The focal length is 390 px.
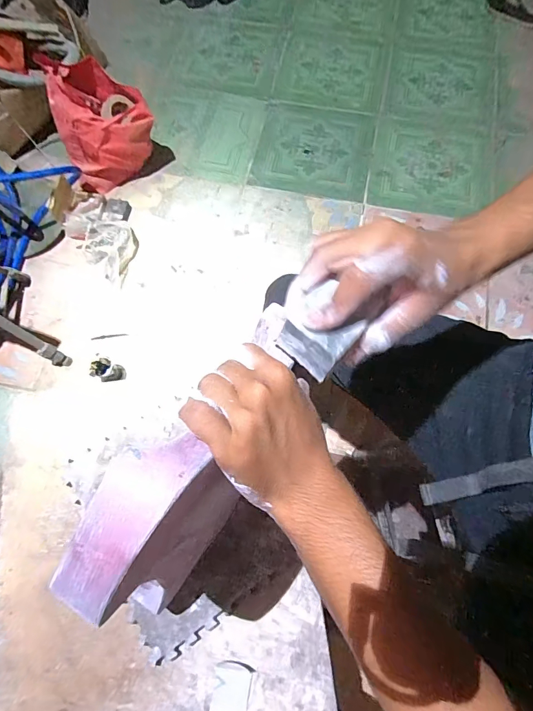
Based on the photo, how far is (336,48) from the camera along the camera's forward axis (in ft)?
4.842

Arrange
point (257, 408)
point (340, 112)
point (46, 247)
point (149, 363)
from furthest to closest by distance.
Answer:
point (340, 112)
point (46, 247)
point (149, 363)
point (257, 408)

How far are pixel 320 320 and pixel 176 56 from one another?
1.674m

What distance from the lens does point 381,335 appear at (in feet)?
0.893

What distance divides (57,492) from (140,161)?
1.021 m

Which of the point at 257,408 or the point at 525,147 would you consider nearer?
the point at 257,408

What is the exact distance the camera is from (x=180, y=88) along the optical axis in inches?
56.35

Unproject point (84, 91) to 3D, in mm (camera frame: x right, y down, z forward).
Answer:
(-508, -736, 1149)

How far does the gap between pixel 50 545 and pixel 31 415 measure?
0.221 m

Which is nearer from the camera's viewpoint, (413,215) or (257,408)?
(257,408)

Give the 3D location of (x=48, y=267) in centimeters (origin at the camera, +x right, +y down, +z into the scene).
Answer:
(-64.3, -25.7, 119.3)

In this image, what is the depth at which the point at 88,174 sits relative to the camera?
1.236 m

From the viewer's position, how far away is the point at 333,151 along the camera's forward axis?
1320 mm

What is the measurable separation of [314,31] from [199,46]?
431 millimetres

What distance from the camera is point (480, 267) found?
28.8 centimetres

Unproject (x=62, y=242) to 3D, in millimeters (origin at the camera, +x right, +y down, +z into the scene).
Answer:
(-606, -332, 1201)

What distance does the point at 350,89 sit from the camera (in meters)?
1.410

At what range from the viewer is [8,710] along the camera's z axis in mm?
486

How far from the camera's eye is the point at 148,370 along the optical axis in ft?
3.523

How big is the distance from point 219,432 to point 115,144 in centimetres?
120.0

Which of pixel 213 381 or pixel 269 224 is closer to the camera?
pixel 213 381

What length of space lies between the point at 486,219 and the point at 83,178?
128.4 cm

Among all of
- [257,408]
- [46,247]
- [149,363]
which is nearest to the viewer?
[257,408]
